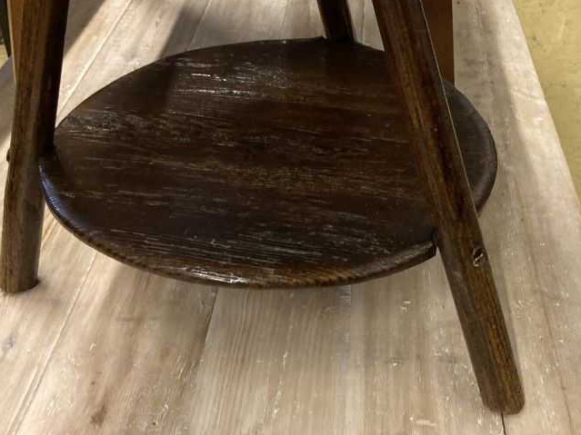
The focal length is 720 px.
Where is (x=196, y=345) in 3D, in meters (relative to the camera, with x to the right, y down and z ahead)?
(-0.08, 0.11, 0.64)

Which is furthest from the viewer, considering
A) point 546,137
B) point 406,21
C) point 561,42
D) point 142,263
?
point 561,42

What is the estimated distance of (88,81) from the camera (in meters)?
0.98

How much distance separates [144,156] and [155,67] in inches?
7.2

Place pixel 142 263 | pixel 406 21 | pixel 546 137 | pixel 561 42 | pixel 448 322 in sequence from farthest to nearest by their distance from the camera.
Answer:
1. pixel 561 42
2. pixel 546 137
3. pixel 448 322
4. pixel 142 263
5. pixel 406 21

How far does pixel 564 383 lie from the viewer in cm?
59

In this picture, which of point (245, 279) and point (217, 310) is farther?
point (217, 310)

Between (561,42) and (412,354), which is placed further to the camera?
(561,42)

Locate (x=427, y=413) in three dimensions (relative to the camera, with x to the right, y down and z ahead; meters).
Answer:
(0.11, 0.16, 0.57)

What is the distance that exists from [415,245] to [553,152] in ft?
1.30

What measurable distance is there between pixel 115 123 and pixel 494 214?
0.40 m

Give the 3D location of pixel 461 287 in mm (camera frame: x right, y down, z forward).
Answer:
(122, 50, 506)

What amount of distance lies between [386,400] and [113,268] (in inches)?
11.9

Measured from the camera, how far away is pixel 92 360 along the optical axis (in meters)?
0.63

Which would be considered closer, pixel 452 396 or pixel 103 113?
pixel 452 396

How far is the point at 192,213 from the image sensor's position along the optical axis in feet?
1.93

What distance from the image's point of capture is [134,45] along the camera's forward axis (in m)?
1.06

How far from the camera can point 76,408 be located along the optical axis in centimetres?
59

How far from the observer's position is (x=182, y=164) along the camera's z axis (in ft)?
2.13

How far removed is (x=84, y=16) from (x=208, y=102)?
0.49m

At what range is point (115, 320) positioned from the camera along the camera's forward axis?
26.3 inches

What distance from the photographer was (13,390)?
0.61 meters

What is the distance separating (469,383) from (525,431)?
0.20ft
